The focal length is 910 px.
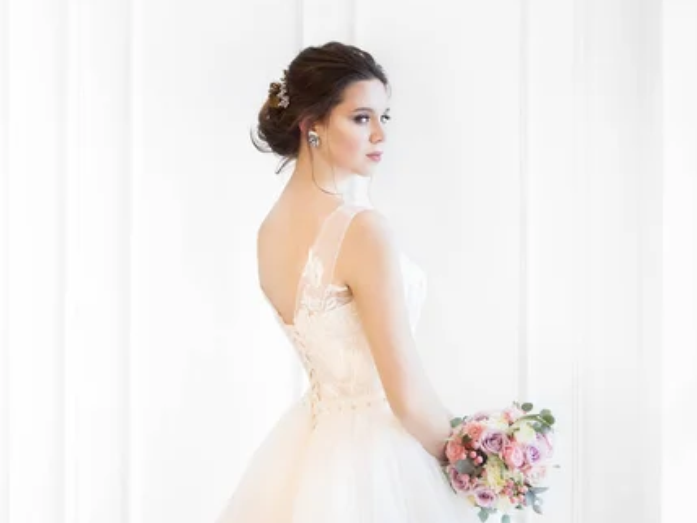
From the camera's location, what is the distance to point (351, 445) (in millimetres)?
2038

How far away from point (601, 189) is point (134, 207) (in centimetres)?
143

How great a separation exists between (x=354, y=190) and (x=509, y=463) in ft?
3.62

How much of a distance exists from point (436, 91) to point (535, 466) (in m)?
1.28

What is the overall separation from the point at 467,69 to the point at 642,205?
26.6 inches

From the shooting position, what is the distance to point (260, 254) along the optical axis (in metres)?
2.21

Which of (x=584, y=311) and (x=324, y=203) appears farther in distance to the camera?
(x=584, y=311)

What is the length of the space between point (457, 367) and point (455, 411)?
13cm

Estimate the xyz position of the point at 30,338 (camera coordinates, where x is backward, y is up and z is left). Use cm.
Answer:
(-283, -23, 97)

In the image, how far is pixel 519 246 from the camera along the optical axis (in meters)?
2.76

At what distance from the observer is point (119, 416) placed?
111 inches

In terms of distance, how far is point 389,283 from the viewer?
1.97 m

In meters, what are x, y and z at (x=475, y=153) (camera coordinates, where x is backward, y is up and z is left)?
(-2.75, 0.33, -0.39)

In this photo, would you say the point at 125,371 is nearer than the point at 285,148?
No

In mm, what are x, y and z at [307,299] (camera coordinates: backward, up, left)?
(-2055, -86, 91)

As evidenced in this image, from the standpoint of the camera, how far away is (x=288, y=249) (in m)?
2.12

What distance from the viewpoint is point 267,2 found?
276 cm

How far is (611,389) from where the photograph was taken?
2.73 m

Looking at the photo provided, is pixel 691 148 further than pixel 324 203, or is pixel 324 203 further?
pixel 691 148

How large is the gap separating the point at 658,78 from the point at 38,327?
1987 millimetres

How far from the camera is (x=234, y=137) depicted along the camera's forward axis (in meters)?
2.79
